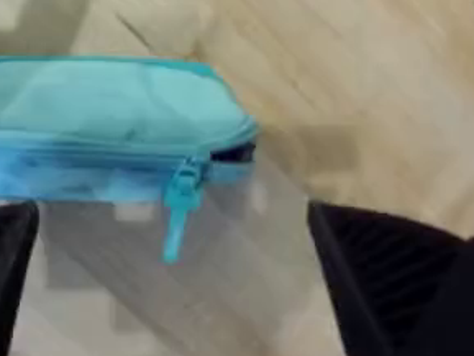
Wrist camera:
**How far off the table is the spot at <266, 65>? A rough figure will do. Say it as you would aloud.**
zero centimetres

